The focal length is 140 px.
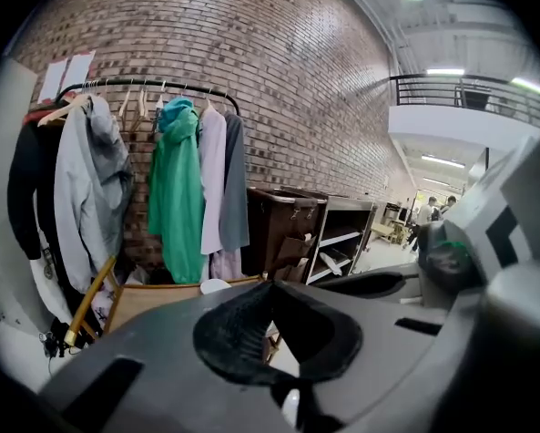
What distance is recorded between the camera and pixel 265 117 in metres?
0.871

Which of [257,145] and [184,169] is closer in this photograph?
[184,169]

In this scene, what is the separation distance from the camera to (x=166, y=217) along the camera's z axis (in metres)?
0.457

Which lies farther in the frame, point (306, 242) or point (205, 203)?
point (306, 242)

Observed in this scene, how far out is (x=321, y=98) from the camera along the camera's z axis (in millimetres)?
1047

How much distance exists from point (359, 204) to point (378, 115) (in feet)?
7.225

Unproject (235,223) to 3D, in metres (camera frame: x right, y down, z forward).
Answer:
(-0.133, 0.028, 0.517)

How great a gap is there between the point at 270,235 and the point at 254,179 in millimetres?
523

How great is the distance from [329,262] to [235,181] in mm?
1068

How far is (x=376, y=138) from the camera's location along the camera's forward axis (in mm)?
1818

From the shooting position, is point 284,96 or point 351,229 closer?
point 284,96

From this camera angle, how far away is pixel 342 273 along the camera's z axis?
1360mm

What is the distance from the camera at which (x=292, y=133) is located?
1.028 m

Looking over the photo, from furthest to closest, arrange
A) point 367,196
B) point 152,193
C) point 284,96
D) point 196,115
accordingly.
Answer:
point 367,196, point 284,96, point 152,193, point 196,115

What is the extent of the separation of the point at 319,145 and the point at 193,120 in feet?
3.875

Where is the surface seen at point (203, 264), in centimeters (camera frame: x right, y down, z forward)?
(-28.3, 20.6, 53.5)

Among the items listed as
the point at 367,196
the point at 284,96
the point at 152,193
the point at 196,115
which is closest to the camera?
the point at 196,115

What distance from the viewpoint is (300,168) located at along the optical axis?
1184 mm

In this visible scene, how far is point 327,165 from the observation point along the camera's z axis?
1359 millimetres

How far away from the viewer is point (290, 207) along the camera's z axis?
615 mm

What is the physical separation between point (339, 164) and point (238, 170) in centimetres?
142.9

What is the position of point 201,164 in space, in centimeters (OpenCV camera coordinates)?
(-25.3, -19.3, 46.3)

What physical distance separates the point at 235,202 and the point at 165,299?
48.1 centimetres
